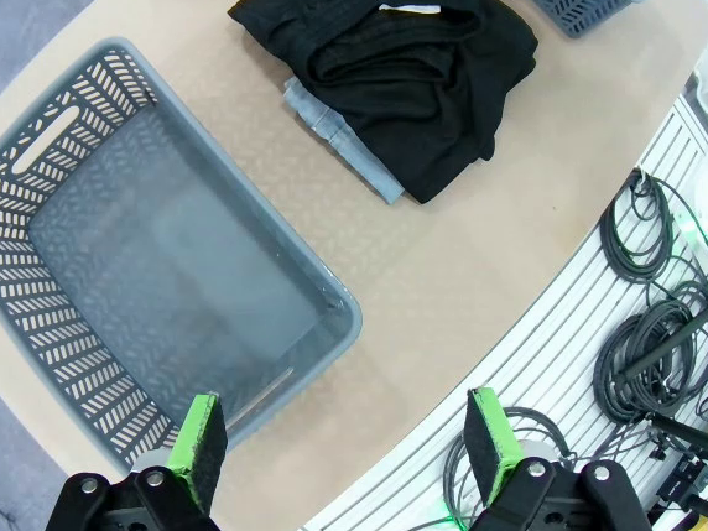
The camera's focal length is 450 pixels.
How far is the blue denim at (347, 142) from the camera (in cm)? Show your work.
True size ≈ 15.5 cm
Endpoints: (285, 83), (400, 193)
Size in the image = √((400 - 285)² + (193 - 83)²) = 159 px
Distance from the camera = focal length × true size / size in the image = 450 × 15.5 / 159 = 43.9 cm
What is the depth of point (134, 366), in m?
0.408
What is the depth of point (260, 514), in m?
0.416
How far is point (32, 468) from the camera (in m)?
1.208
